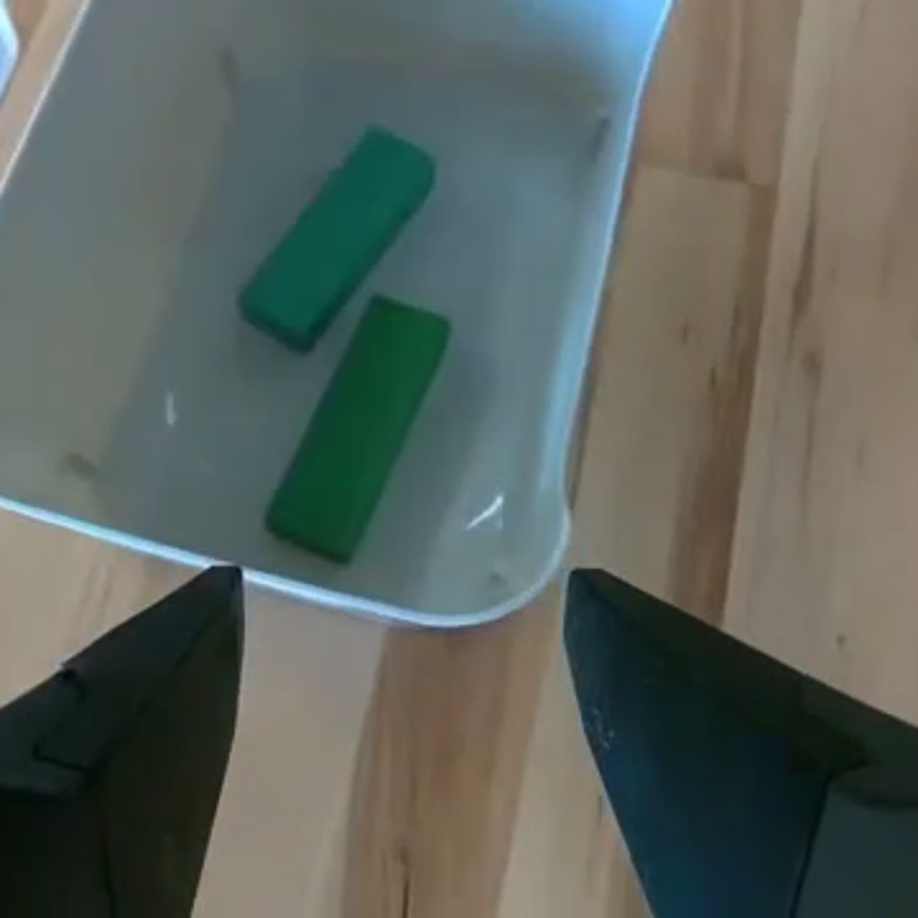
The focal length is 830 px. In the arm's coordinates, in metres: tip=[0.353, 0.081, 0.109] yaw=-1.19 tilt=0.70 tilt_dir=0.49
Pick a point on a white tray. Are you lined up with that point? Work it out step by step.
White tray: at (6, 460)
Where the gripper would land if it went straight down: (425, 688)
Error right in the image ~ -0.100 m
Error up in the image ~ 0.051 m
Image right, in the arm's axes = (cos(yaw), sin(yaw)) = (cos(-1.19), sin(-1.19)) = (0.372, -0.928)
Image up, in the arm's axes = (-sin(yaw), cos(yaw)) = (0.928, 0.372)
Move = error right * image right + error up * image up = -0.100 * (0.372, -0.928) + 0.051 * (0.928, 0.372) = (0.010, 0.112) m
New position = tip + move = (0.353, 0.081) + (0.010, 0.112) = (0.363, 0.193) m
Distance to move = sqrt(0.010**2 + 0.112**2) = 0.112 m
Lined up (within 0.02 m)? 0.112 >= 0.02, so no
